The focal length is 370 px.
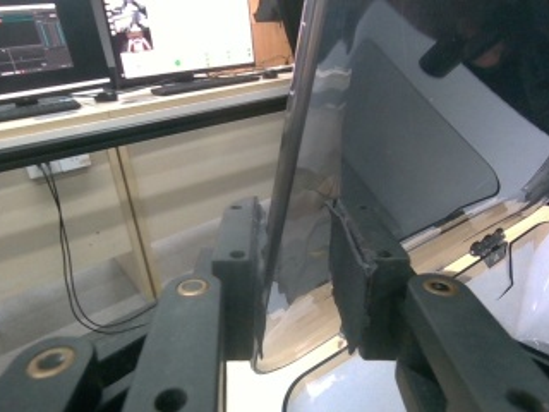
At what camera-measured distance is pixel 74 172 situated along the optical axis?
3.638 ft

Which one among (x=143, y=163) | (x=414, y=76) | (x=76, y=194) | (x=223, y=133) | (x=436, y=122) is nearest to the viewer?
(x=414, y=76)

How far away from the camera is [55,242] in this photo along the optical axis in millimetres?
1131

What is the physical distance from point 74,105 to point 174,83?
1.396 feet

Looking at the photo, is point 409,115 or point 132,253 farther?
point 132,253

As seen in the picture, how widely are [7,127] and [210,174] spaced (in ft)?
2.160

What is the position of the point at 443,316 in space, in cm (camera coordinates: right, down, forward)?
(2.9, 1.9, 6.4)

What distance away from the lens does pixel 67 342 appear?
0.196 feet

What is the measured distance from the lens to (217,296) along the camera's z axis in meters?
0.069

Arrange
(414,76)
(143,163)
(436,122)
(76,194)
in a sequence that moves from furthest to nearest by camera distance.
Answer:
(143,163) > (76,194) > (436,122) > (414,76)

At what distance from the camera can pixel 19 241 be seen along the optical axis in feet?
3.510

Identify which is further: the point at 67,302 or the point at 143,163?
the point at 67,302

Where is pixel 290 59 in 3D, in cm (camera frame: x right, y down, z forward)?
(8.1, -74.8, 190.2)

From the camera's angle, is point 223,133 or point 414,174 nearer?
point 414,174

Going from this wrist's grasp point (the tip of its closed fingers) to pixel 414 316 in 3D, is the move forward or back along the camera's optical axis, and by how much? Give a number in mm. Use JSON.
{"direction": "back", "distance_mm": 45}

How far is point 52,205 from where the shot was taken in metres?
1.090

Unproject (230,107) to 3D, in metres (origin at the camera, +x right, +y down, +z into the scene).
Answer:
(-0.114, -0.256, 0.963)

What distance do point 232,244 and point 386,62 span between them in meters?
0.071

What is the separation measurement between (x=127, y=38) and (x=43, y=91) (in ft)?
1.191

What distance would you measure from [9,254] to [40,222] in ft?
0.419

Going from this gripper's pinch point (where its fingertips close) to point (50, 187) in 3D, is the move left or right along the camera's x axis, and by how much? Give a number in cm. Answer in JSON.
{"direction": "left", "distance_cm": 65.6}

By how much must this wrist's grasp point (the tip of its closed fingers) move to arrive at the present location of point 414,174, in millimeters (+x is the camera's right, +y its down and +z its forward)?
(57, -22, 53)

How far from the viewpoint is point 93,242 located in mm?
1213

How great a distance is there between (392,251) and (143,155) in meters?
1.270

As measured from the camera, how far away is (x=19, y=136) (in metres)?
0.859

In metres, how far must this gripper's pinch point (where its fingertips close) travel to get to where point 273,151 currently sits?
1.463

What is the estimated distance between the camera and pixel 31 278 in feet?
3.687
